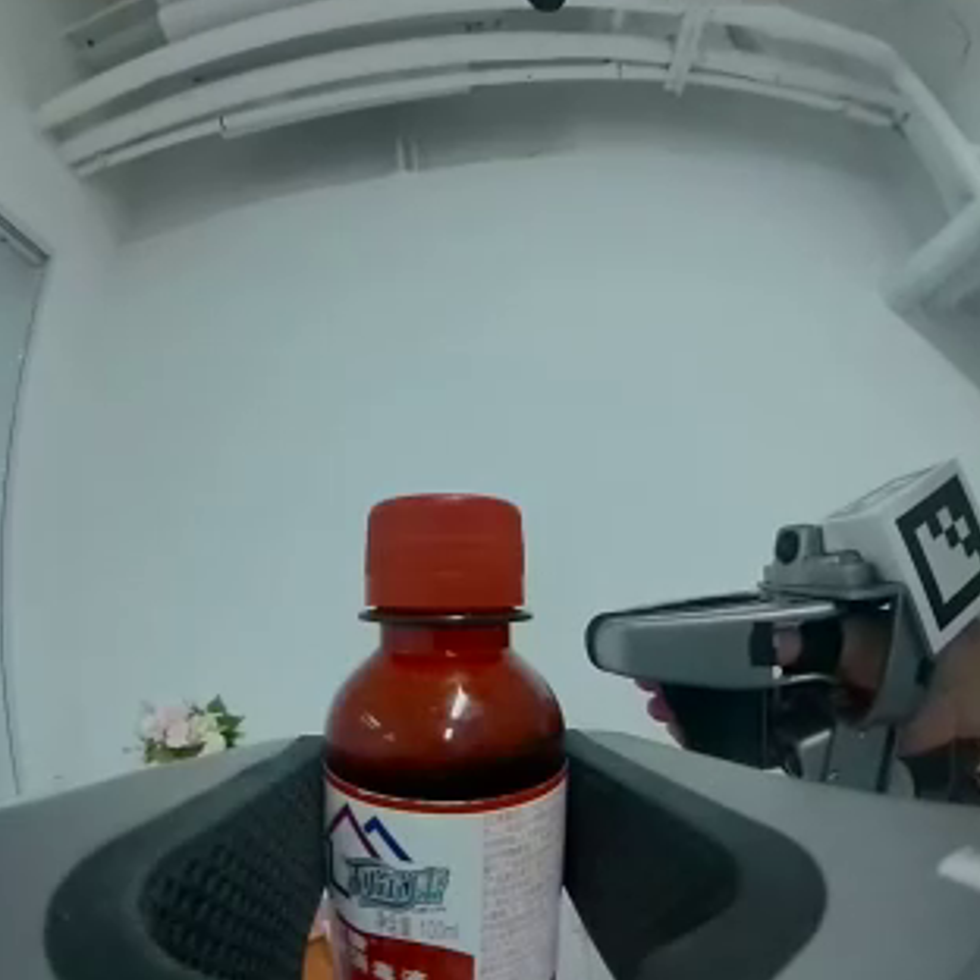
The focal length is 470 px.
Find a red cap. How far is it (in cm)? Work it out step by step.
Position in the image: (447, 544)
Edges: (365, 557), (522, 557)
Size in pixels = 522 - 365 = 157 px
Physical size ≈ 3.0 cm
Depth = focal length * physical size / size in pixels = 470 * 3.0 / 157 = 9.0 cm
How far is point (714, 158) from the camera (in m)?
1.359
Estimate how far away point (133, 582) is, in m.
1.179
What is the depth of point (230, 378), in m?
1.276
